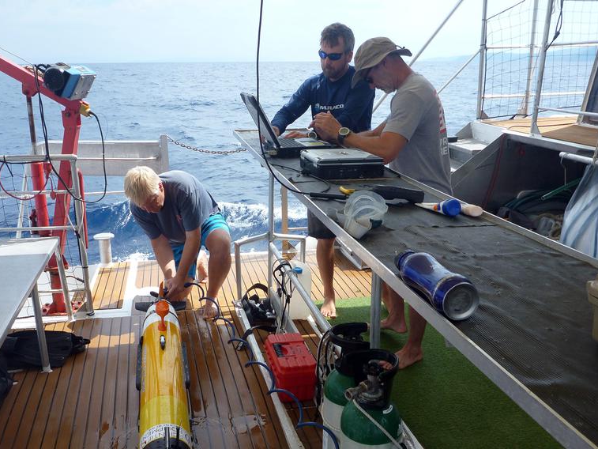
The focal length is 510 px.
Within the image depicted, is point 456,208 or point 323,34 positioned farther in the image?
point 323,34

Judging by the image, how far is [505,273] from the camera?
1559 millimetres

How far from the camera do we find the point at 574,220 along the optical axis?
3544mm

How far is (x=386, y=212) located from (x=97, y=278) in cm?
333

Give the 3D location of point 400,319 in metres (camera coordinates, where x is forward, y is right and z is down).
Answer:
(3.44, 0.67, 0.63)

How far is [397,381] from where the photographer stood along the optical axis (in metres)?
2.97

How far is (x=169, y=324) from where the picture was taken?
275 centimetres

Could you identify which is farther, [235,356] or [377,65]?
[235,356]

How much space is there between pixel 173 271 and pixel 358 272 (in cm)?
174

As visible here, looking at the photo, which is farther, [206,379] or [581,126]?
[581,126]

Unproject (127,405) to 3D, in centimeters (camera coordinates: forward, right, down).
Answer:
(277, -94, 99)

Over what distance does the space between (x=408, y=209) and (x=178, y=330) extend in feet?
4.85

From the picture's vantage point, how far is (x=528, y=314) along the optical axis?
132cm

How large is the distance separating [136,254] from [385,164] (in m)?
7.11

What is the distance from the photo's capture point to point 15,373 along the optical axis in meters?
3.06

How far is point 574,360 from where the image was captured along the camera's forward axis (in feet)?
3.67

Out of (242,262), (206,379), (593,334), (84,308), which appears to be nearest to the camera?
(593,334)

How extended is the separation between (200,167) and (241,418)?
13.9m

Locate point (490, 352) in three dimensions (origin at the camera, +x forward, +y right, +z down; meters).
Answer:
(1.14, 0.42, 0.28)

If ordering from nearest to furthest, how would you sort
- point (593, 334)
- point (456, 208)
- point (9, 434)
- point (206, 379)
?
point (593, 334)
point (456, 208)
point (9, 434)
point (206, 379)

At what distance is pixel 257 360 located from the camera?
9.77ft

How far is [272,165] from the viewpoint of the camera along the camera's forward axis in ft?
9.04

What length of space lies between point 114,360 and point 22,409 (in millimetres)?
609
